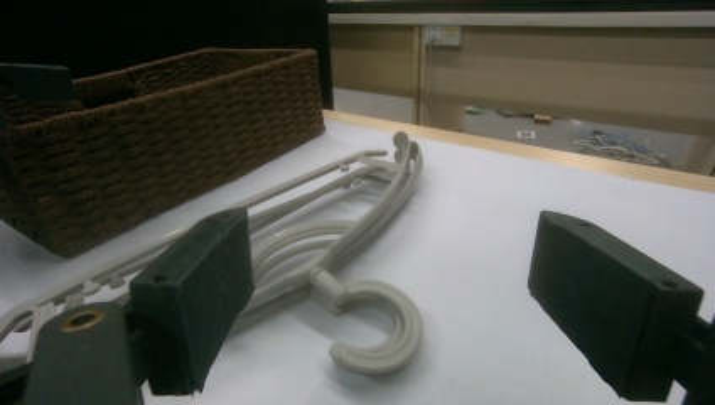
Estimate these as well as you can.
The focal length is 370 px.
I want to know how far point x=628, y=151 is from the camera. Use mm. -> About 1787 mm.
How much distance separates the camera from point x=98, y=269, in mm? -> About 288 mm.
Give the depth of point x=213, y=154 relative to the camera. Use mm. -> Looks like 421 mm.
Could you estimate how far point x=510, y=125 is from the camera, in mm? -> Roughly 2172 mm.
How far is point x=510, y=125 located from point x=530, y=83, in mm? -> I'd say 759 mm.
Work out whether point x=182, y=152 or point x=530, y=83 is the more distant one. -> I'd go with point x=530, y=83.
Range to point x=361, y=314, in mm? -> I'd say 258 mm.
